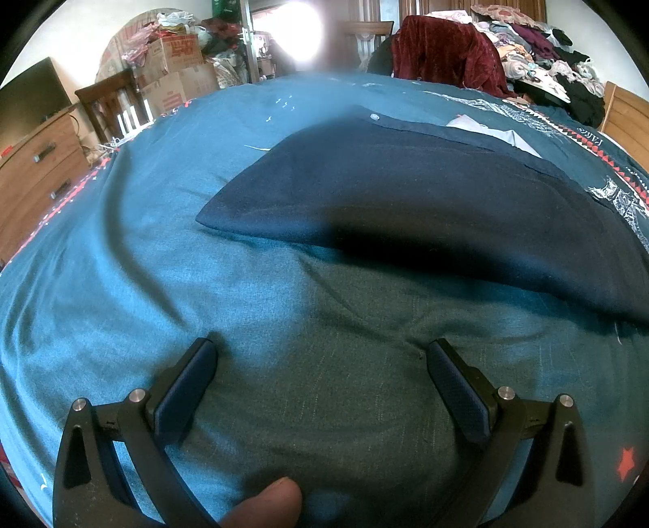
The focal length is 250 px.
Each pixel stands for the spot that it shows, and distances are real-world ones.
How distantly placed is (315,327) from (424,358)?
2.09 inches

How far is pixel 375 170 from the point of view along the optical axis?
0.18m

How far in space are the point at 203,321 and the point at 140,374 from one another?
45 mm

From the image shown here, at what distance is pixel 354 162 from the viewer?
0.19 meters

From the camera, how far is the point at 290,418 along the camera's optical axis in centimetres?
8.5

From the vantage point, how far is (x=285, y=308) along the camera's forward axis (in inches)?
4.65

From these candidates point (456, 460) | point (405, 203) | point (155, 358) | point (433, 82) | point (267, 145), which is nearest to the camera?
point (456, 460)

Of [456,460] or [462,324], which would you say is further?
[462,324]

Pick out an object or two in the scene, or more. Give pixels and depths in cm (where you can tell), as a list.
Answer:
- dark red cloth [442, 53]
- pale button [375, 117]: 27.3 cm
- teal bedspread [122, 252]: 13.9 cm
- navy garment [406, 195]: 14.3 cm
- chair [109, 106]
- wooden dresser [37, 163]

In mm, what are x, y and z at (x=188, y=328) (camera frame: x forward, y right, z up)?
(109, -68, -29)

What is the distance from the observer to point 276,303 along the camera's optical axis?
119 millimetres

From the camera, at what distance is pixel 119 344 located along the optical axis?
0.316ft

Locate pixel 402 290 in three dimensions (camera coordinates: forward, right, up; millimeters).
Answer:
(122, 40, -10)

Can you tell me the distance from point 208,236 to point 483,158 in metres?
0.26

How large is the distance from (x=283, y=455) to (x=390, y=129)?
305 mm

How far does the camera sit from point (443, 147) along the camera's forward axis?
0.688ft

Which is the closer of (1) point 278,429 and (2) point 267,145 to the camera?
(1) point 278,429

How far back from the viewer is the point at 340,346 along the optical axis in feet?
0.36
